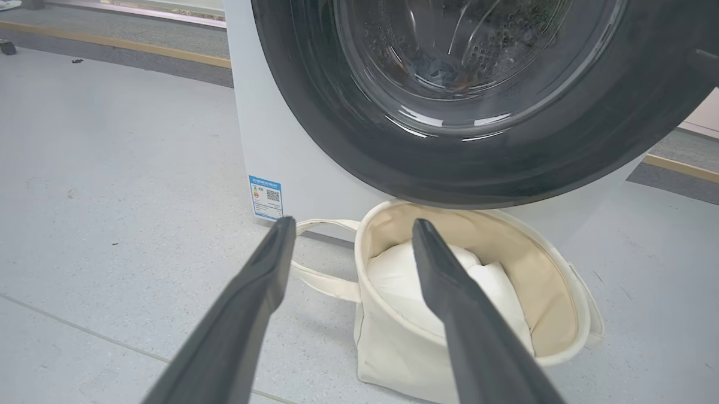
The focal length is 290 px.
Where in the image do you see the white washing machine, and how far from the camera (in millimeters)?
[280,136], 497 millimeters

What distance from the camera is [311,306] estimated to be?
1.805 ft

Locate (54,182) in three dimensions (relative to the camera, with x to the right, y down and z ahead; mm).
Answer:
(-787, -51, 731)

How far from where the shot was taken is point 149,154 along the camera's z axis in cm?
86.1

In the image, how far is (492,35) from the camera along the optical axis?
351mm

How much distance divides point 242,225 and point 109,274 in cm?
25.9

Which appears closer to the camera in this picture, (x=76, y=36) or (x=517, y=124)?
(x=517, y=124)

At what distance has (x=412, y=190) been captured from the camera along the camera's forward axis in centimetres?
44.5

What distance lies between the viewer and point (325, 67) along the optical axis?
14.59 inches

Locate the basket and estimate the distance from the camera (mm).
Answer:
(388,351), 366 mm

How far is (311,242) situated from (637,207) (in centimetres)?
99.8

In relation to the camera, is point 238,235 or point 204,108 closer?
point 238,235

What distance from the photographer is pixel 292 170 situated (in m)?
0.542

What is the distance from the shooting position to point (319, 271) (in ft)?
1.987

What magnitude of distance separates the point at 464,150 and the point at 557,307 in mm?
248

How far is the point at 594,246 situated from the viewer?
2.436 ft

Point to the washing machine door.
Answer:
[317, 105]

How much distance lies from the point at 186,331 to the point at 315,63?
474 mm

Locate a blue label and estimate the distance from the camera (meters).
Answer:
[264,196], 0.611 meters

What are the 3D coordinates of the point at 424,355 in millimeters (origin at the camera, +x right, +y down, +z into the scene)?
(71, 169, 327)

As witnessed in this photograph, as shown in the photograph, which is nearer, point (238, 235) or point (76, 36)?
point (238, 235)
